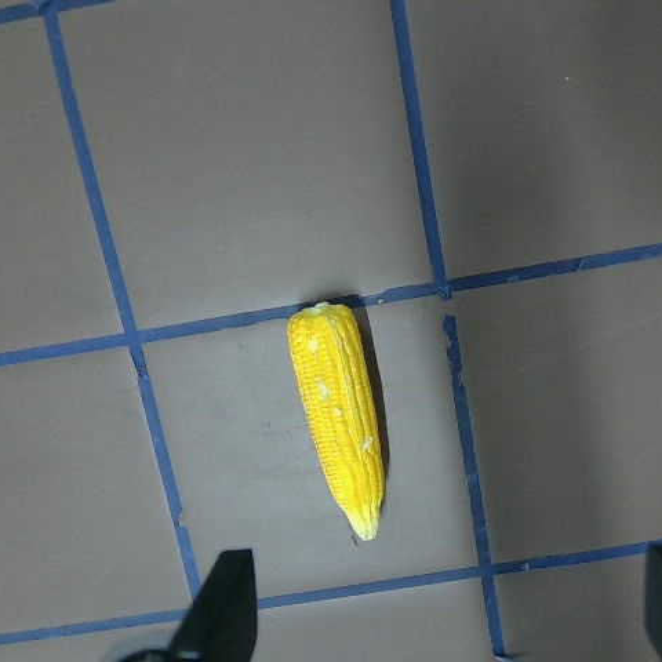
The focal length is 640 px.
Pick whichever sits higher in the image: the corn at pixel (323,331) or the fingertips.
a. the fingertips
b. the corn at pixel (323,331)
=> b.
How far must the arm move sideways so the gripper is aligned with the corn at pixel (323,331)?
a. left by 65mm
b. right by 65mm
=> a.
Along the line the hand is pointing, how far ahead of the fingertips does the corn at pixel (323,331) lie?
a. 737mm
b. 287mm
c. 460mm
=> b.
